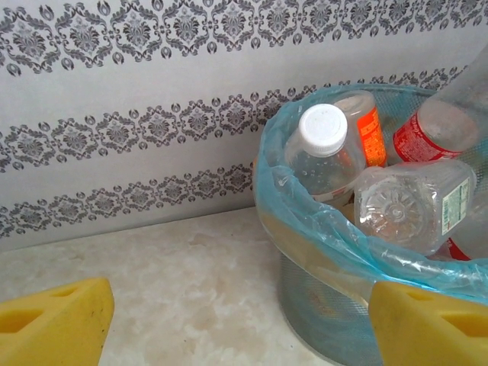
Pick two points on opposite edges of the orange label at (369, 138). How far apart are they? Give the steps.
True span ≈ 2.6 cm
Edges: (360, 140), (382, 136)
Span in the image = √((382 − 360)² + (140 − 136)²) = 22 px
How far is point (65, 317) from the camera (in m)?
0.071
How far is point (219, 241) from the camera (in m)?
0.545
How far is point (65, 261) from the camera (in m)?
0.518
